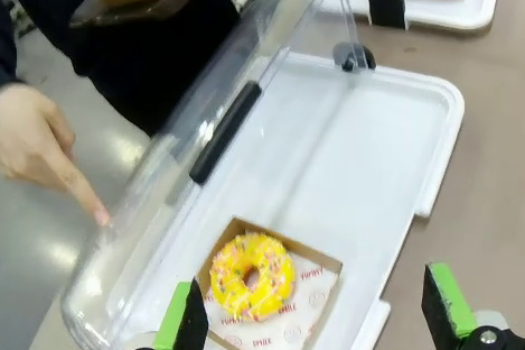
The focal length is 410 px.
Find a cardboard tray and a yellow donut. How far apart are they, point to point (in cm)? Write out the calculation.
Cardboard tray: pixel (240, 227), depth ≈ 45.3 cm
Yellow donut: pixel (250, 251), depth ≈ 41.9 cm
Offset across the image ≈ 2.6 cm
Depth offset = 45.3 - 41.9 = 3.4 cm
Distance = √(offset across the image² + depth offset²) = √(2.6² + 3.4²) = 4.3 cm
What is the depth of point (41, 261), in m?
1.75
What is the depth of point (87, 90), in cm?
234.1
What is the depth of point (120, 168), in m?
1.91
